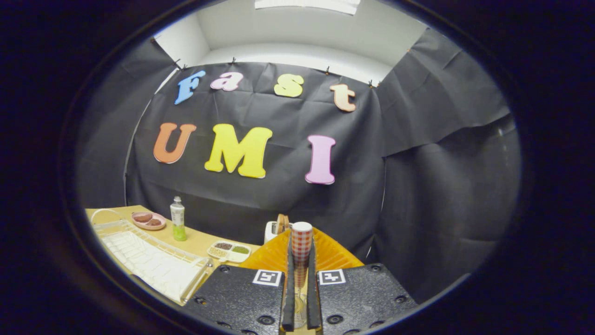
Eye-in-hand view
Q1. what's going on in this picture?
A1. a black gripper holds a checkered cylindrical object near a wooden table with a bottle and dishes on it, in front of black curtains with colorful letters.

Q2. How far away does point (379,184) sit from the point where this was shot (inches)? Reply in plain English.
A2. The depth is 31.5in.

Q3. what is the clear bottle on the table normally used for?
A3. holding liquid

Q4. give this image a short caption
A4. gripper view of a cluttered tabletop

